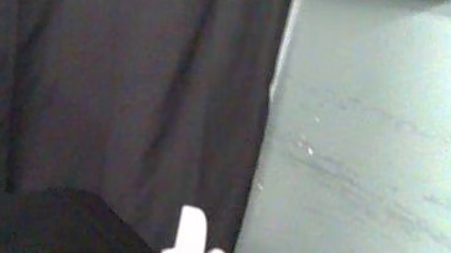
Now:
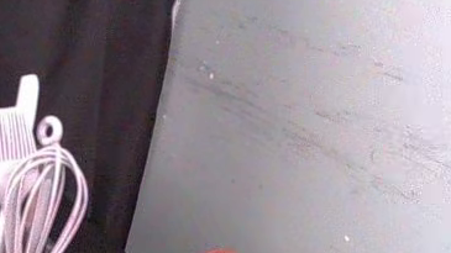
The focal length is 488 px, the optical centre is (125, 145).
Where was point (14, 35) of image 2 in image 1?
[122, 111]
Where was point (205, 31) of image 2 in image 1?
[304, 108]
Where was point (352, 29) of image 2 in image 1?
out of view
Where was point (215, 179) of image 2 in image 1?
[314, 252]
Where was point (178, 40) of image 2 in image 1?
[275, 114]
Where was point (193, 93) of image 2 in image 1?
[290, 166]
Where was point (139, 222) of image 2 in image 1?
out of view
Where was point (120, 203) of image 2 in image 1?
out of view
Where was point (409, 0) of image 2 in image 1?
out of view
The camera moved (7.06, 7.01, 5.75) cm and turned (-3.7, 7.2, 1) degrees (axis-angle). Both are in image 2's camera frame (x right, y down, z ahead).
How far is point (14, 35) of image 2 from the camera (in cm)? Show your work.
Match in image 1: (122, 111)
Lens distortion: small
With the camera's turn undone = (122, 111) rotated by (3.7, -7.2, -1) degrees = (59, 79)
Shift in x = 59 - 14 = 45 px
Pixels from centre = 59 - 125 = -66 px
Depth = (focal length * move right - pixels from centre * move ahead) / shift = (488 * 7.06 - (-66) * 5.75) / 45 = (3445.28 - (-379.5)) / 45 = 3824.78 / 45 = 85.0 cm
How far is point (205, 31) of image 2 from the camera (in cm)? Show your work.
Match in image 1: (304, 108)
Lens distortion: small
With the camera's turn undone = (304, 108) rotated by (3.7, -7.2, -1) degrees = (237, 76)
Shift in y = 76 - 31 = 45 px
Pixels from centre = 76 - 145 = -69 px
Depth = (focal length * move down - pixels from centre * move ahead) / shift = (488 * 7.01 - (-69) * 5.75) / 45 = (3420.88 - (-396.75)) / 45 = 3817.63 / 45 = 84.8 cm
